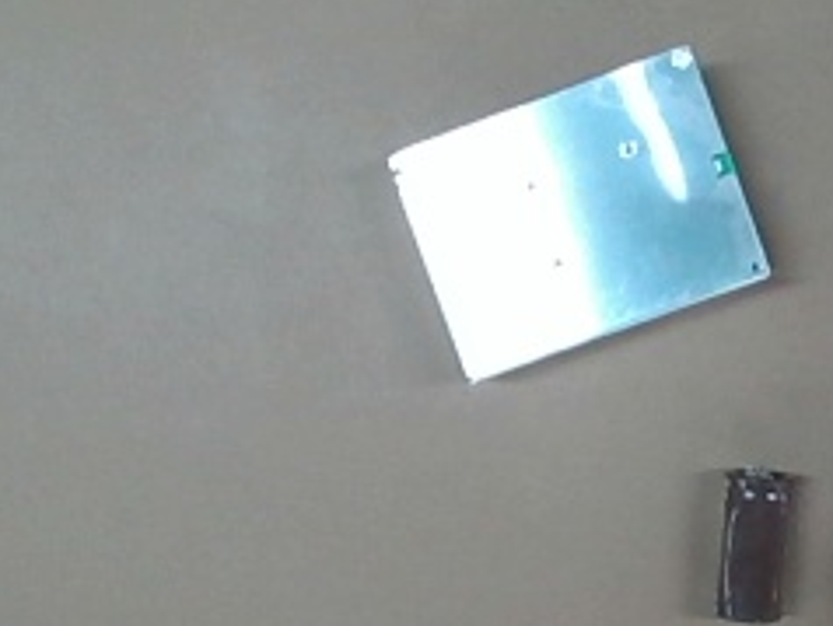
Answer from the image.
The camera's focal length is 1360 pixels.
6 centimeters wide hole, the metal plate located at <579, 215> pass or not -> nope
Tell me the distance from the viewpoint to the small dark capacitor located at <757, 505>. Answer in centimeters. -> 56.5 centimeters
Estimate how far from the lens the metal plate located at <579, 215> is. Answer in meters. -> 0.549 meters
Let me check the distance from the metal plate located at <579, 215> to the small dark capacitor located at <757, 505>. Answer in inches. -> 5.6 inches
